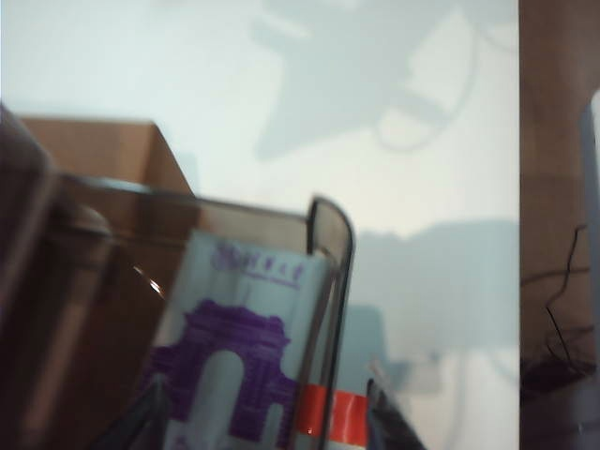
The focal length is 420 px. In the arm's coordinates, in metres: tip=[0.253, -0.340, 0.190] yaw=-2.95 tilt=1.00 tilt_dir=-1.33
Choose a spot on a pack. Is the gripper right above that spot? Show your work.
Pack: at (235, 356)
Where the gripper would land: (284, 411)
Gap right in the picture ≈ -0.016 m
Gap up in the picture ≈ 0.015 m
Picture right, in the arm's axes = (cos(yaw), sin(yaw)) = (cos(-2.95), sin(-2.95)) = (-0.982, -0.190)
Picture up, in the arm's axes = (-sin(yaw), cos(yaw)) = (0.190, -0.982)
Move = gap right × picture right + gap up × picture up = -0.016 × (-0.982, -0.190) + 0.015 × (0.190, -0.982) = (0.019, -0.012) m
Target = tip + move = (0.253, -0.340) + (0.019, -0.012) = (0.272, -0.352) m
Distance to move = √(0.019² + (-0.012)²) = 0.022 m
Lined up (within 0.02 m)? 0.022 ≥ 0.02, so no
